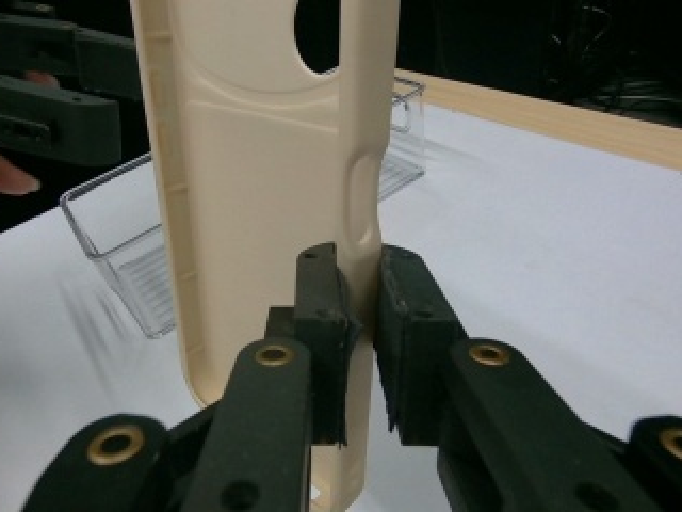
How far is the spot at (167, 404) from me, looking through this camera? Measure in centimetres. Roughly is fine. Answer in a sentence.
The depth of the spot at (167, 404) is 25 cm.
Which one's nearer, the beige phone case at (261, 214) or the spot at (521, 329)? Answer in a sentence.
When the beige phone case at (261, 214) and the spot at (521, 329) are compared by distance to the camera, the closer is the beige phone case at (261, 214).
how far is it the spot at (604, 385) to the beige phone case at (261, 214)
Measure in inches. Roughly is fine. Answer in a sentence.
Measured in 3D, the distance from the spot at (604, 385) to the beige phone case at (261, 214) is 8 in.
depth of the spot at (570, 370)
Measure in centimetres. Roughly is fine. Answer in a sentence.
Relative to the camera, the spot at (570, 370) sits at a depth of 23 cm.
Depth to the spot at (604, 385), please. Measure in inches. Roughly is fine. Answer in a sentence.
The spot at (604, 385) sits 9 in from the camera.
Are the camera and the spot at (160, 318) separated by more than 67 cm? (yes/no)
No
